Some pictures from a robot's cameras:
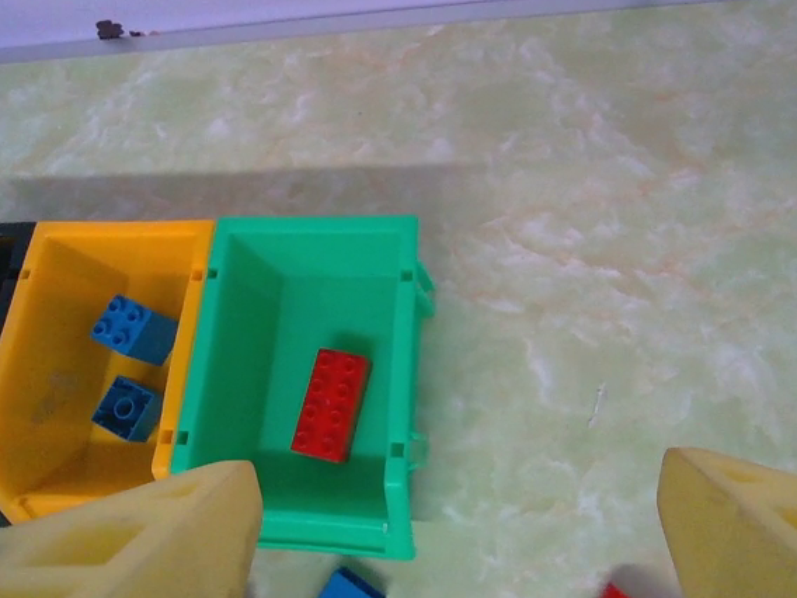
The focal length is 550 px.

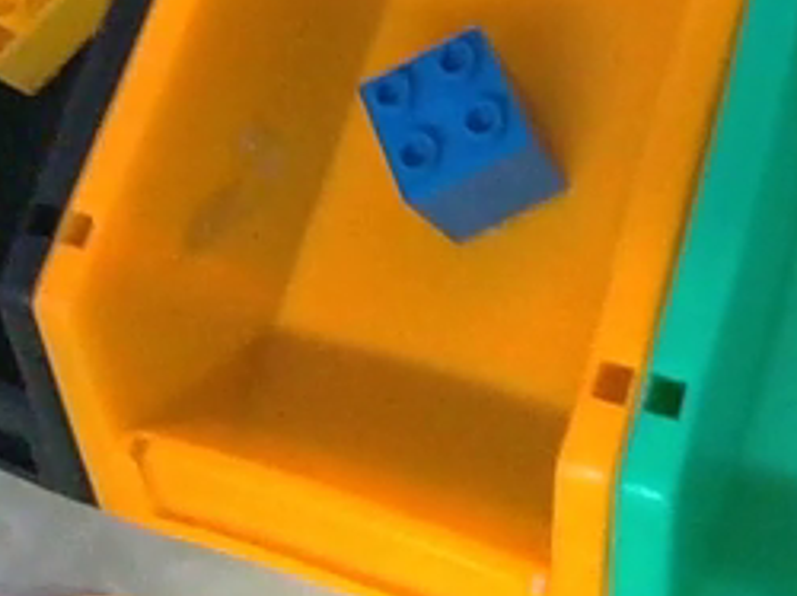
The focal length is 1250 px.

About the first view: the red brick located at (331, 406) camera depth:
0.331 m
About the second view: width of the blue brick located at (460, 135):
0.032 m
